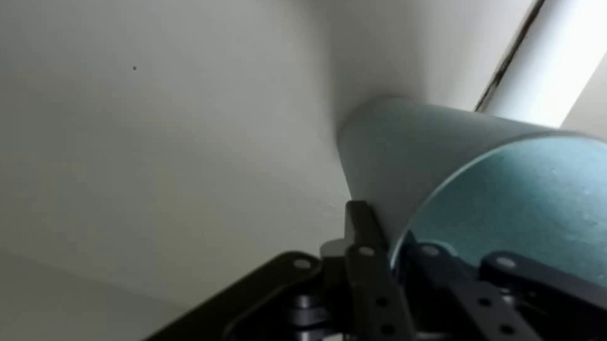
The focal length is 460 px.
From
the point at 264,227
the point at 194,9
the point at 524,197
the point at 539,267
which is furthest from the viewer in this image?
the point at 264,227

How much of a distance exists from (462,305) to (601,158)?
0.285 feet

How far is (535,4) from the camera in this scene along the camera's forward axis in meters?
0.244

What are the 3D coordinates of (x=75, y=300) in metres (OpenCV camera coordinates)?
(-0.135, 0.077, 0.265)

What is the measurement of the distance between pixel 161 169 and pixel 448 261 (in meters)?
0.180

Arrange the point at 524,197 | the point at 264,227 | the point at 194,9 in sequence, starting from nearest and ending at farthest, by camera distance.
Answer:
the point at 524,197
the point at 194,9
the point at 264,227

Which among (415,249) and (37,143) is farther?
(37,143)

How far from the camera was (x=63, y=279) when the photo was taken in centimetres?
27.1

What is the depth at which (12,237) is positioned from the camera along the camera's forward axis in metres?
0.265

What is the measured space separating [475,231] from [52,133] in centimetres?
22.1

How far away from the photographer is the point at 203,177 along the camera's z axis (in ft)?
0.855

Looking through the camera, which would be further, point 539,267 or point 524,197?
point 524,197

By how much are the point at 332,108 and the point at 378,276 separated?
6.11 inches

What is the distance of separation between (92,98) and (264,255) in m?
0.133

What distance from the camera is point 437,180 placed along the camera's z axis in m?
0.131

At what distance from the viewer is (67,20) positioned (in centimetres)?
22.8

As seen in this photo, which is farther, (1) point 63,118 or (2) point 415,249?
(1) point 63,118

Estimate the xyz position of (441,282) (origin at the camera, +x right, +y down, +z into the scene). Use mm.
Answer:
(32, 26, 108)

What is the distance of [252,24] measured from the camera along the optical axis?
0.235m

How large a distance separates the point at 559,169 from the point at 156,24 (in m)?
0.193

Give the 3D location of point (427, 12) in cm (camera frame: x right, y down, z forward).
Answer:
(6.4, -8.2, 24.0)

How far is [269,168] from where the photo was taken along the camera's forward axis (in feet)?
0.858

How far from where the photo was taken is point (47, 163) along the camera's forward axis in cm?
25.1
